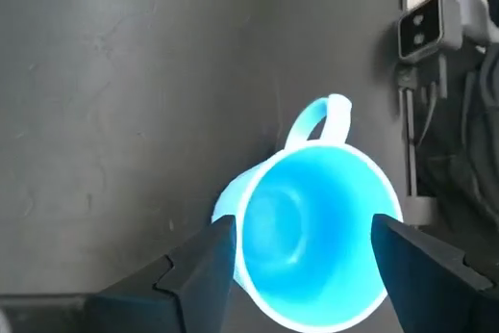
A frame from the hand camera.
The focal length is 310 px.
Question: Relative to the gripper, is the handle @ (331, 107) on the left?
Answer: nope

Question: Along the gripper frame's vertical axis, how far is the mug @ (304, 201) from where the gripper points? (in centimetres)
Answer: The gripper should go 4.0 cm down.

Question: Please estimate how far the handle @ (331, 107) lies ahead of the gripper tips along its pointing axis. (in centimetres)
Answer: Roughly 7.1 cm ahead of the tips.

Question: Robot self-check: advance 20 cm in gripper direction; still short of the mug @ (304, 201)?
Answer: nope

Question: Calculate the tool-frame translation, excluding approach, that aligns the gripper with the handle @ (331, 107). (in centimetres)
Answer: Move 1.8 cm right and 3.4 cm up.

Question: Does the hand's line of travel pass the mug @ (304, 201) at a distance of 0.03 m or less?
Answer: nope

